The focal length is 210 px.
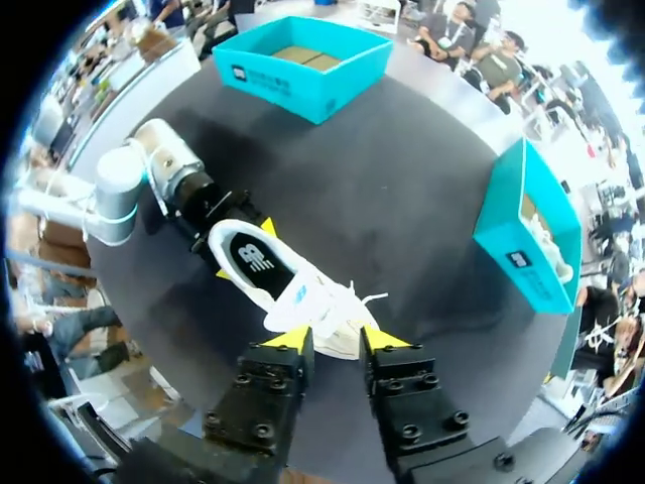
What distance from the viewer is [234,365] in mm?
302

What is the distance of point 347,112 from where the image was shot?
423 millimetres

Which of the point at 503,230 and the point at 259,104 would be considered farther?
the point at 259,104

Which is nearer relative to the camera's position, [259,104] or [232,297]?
[232,297]

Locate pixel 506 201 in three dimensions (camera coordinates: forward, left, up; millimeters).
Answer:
(319, -340, 94)

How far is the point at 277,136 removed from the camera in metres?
0.392

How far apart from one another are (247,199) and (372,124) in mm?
322

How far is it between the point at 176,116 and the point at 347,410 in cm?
82.8

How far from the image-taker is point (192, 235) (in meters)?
0.336

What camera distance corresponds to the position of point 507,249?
336 mm

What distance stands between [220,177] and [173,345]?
1.142 feet

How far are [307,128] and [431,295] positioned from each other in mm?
424

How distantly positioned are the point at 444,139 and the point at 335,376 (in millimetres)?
586

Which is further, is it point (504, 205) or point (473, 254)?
point (473, 254)

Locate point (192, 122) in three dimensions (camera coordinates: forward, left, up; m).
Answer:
(0.383, 0.374, 0.325)

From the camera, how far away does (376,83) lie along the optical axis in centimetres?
46.0

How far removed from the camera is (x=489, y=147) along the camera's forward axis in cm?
46.7

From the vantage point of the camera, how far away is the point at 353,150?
1.319 ft

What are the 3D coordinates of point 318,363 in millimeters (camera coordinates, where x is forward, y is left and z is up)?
(320, 31, -195)

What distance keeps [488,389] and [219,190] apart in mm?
709

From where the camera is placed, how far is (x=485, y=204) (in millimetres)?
407

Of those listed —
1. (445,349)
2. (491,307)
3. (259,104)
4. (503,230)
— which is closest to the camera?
(503,230)

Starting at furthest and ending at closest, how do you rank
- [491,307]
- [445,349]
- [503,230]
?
[491,307] > [445,349] > [503,230]
